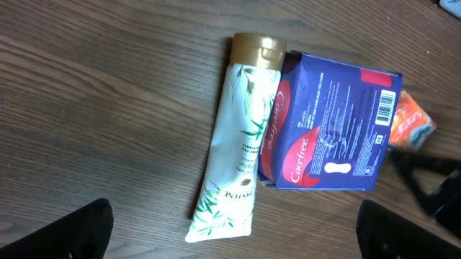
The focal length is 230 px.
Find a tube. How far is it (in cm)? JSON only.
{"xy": [223, 214], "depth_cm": 22.9}
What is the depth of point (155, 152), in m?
0.233
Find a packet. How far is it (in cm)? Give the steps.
Position in the image: (322, 152)
Edge pixels: (313, 189), (343, 63)
Size in the image = √((343 − 313)² + (189 − 63)²) = 130 px
Physical size ≈ 11.8 cm
Distance = focal length × physical size ÷ size in the image = 230 × 11.8 ÷ 130 = 20.9 cm
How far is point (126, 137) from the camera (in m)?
0.223
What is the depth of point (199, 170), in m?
0.248
